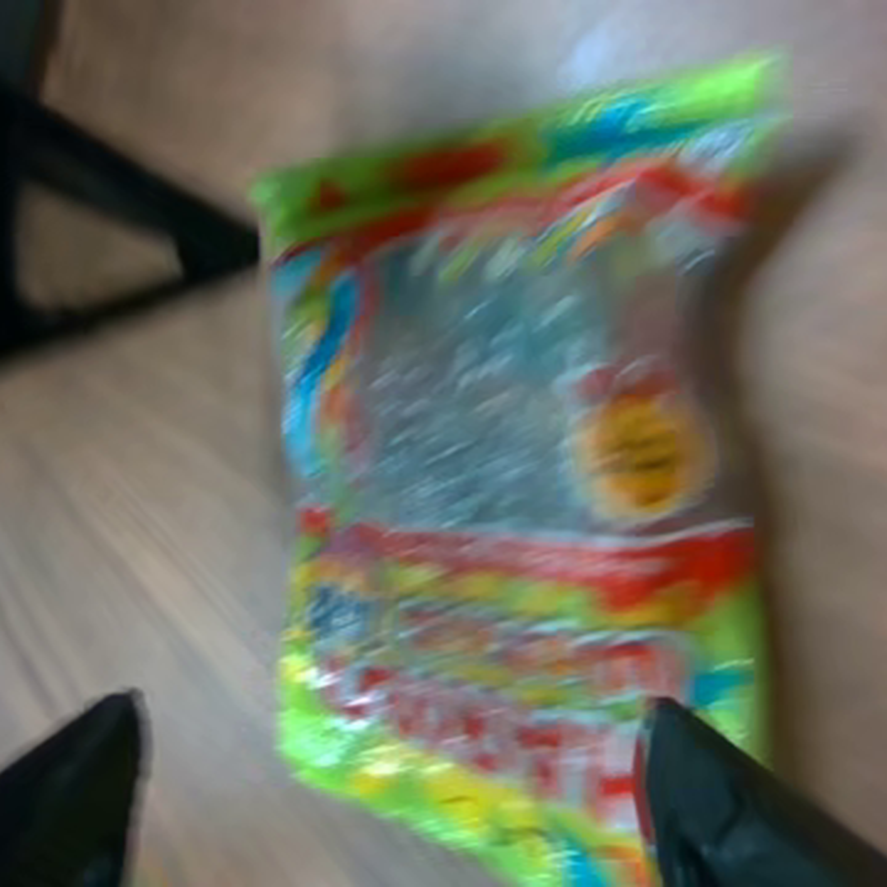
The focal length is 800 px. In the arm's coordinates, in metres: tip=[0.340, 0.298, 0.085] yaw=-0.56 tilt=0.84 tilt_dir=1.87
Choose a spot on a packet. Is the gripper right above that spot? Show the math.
Packet: pixel (523, 575)
Spot straight below the gripper: (668, 643)
Offset right in the picture ≈ -0.032 m
Offset up in the picture ≈ 0.012 m
Picture right, in the arm's axes = (cos(yaw), sin(yaw)) = (cos(-0.56), sin(-0.56)) = (0.847, -0.531)
Picture up, in the arm's axes = (-sin(yaw), cos(yaw)) = (0.531, 0.847)
Move = offset right · picture right + offset up · picture up = -0.032 · (0.847, -0.531) + 0.012 · (0.531, 0.847) = (-0.021, 0.027) m
Target = tip + move = (0.340, 0.298) + (-0.021, 0.027) = (0.319, 0.325) m
Distance to move = √((-0.021)² + 0.027²) = 0.034 m
Lined up (within 0.02 m)? 0.034 ≥ 0.02, so no
